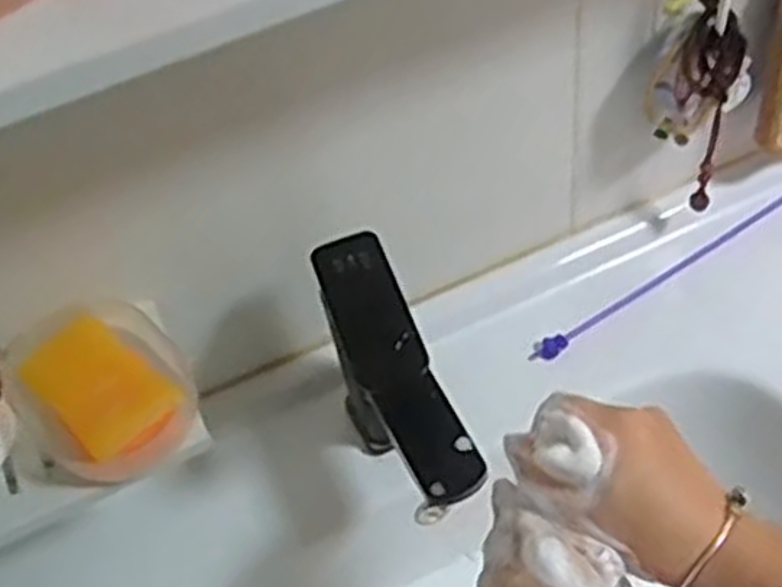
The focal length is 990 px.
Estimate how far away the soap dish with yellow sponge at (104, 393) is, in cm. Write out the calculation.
Edges: (61, 312), (140, 476)
Real span ≈ 10.6 cm
Span in pixels = √((140 - 61)² + (476 - 312)²) = 182 px
Distance from the camera = focal length · real span / span in pixels = 990 · 10.6 / 182 = 57.7 cm
